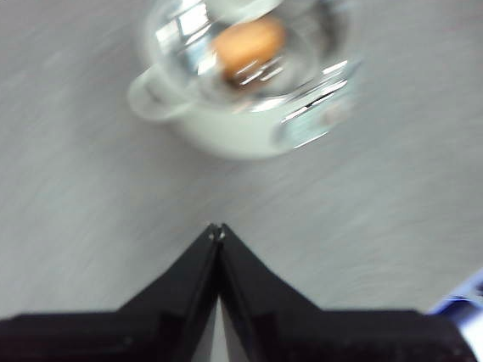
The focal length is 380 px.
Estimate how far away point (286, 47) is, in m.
0.480
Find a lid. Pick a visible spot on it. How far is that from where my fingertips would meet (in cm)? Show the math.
Where the fingertips would meet: pixel (221, 251), depth ≈ 12.3 cm
Lid: pixel (244, 31), depth ≈ 44.7 cm
Forward = object depth - fingertip depth = 44.7 - 12.3 = 32.4 cm
Right of the fingertips ≈ 2.9 cm
Down from the fingertips ≈ -17.7 cm
Straight-line distance = sqrt(forward^2 + right^2 + down^2) = sqrt(32.4^2 + 2.9^2 + (-17.7)^2) = 37.0 cm
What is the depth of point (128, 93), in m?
0.578
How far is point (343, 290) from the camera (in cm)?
42.9
